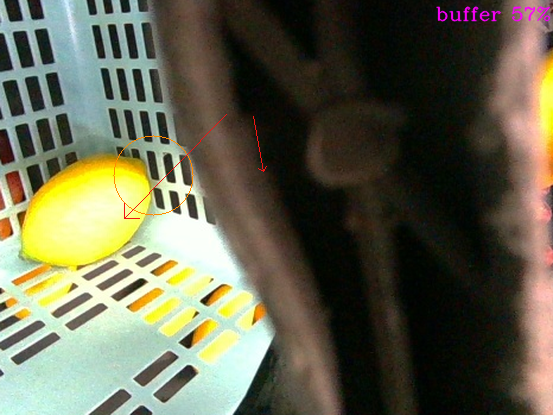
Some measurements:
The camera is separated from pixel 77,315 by 279mm.
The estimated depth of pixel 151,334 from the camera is 263mm.
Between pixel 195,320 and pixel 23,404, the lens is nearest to pixel 23,404.
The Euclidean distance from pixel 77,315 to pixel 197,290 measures 70mm.
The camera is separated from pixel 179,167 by 314mm.
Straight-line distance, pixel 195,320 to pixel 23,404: 90mm.
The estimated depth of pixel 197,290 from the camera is 291mm.
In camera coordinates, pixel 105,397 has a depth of 230mm.
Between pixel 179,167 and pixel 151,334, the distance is 109mm.
